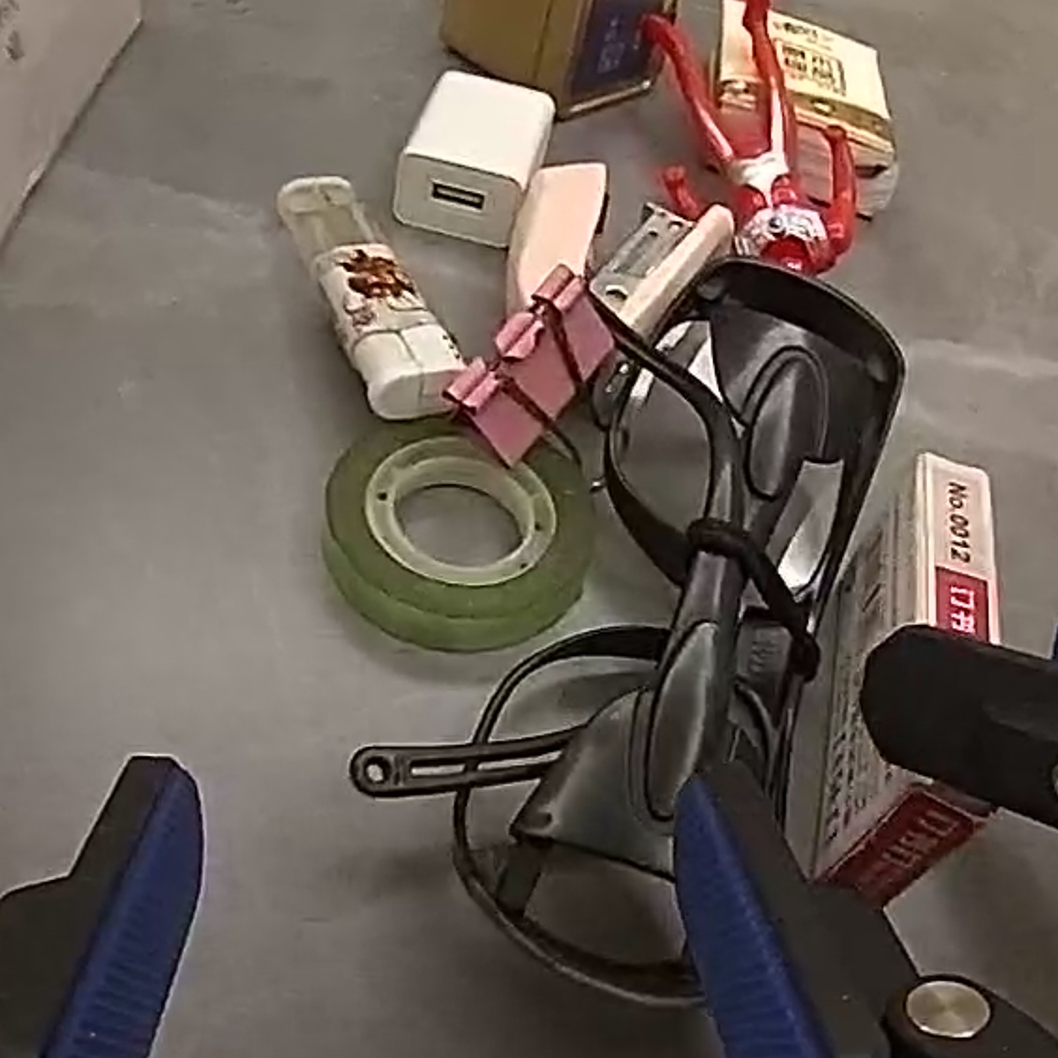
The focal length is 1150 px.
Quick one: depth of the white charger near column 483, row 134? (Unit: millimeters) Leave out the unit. 265
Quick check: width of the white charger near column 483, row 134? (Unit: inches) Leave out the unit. 1.2
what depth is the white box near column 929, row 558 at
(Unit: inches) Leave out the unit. 6.6
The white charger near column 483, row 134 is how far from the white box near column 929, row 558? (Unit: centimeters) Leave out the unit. 15.1
